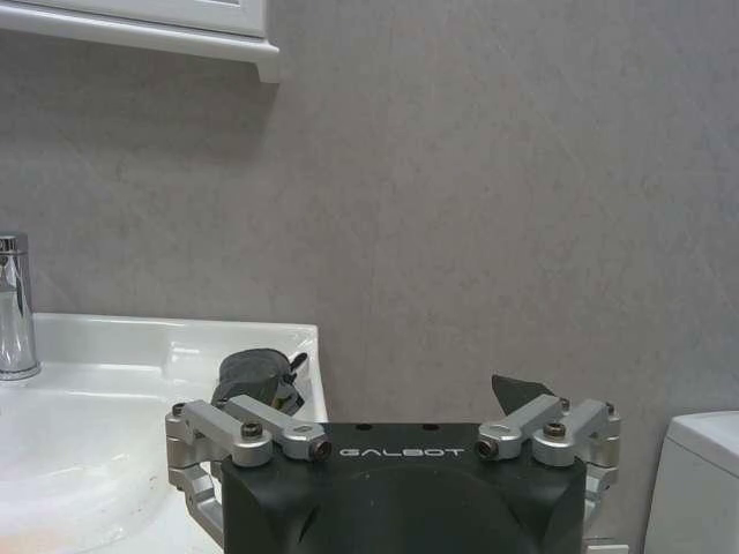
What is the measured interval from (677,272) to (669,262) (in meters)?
0.027

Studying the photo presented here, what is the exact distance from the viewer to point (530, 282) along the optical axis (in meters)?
0.784

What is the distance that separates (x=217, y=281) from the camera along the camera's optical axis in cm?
69.8

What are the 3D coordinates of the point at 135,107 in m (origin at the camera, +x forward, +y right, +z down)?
(0.642, -0.326, -0.248)

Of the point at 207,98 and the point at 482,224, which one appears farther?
the point at 482,224

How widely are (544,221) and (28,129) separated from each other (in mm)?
798

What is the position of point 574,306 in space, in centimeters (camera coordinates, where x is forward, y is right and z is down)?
(80.4, 37.7, 4.7)

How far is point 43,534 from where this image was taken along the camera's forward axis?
489mm

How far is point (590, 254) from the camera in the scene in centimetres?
79.3

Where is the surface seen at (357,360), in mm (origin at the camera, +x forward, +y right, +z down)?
(757, -11, 134)

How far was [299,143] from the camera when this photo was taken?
0.687 metres

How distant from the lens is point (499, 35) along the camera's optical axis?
2.333 feet

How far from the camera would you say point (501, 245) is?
76.6 cm

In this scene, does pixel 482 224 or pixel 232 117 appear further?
pixel 482 224

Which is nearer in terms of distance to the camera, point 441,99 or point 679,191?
point 441,99

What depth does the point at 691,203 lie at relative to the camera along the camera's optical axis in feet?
2.656

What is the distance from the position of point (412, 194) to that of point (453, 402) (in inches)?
14.53

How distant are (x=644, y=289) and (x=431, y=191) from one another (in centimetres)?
44.5

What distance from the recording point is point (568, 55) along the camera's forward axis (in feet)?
2.409

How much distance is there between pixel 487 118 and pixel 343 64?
24.5cm

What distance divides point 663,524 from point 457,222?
2.290 feet
